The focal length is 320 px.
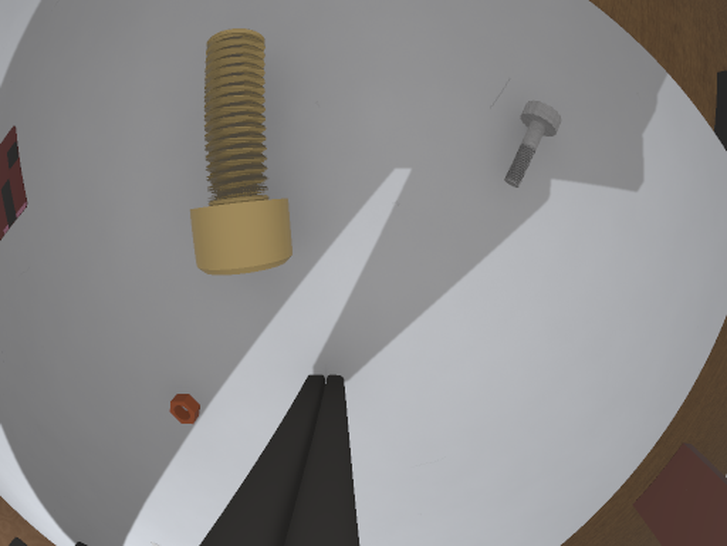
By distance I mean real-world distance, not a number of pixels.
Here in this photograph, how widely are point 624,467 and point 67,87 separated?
0.408m

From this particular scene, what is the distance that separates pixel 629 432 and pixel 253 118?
0.845 ft

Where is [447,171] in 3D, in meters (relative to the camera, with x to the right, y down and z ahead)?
(0.029, -0.035, 0.106)

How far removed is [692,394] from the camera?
91.9 centimetres

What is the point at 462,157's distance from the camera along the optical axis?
0.105 metres

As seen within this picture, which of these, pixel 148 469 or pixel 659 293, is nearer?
pixel 659 293

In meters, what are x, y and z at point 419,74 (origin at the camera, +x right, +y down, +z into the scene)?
(0.020, -0.069, 0.098)

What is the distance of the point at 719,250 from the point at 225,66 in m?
0.268

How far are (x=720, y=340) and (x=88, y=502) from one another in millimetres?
2120

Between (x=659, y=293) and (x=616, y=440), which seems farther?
(x=616, y=440)

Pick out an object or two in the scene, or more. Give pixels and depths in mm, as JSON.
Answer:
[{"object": "nut", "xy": [181, 411], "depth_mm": 126}, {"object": "bolt", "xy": [234, 159], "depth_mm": 81}]

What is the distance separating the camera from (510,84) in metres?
0.098

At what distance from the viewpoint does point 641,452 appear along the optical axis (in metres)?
0.147

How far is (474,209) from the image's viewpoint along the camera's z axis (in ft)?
0.358

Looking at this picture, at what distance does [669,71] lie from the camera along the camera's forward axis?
0.604 meters

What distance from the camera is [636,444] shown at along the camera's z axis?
0.144 m

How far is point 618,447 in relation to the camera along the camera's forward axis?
0.142 m
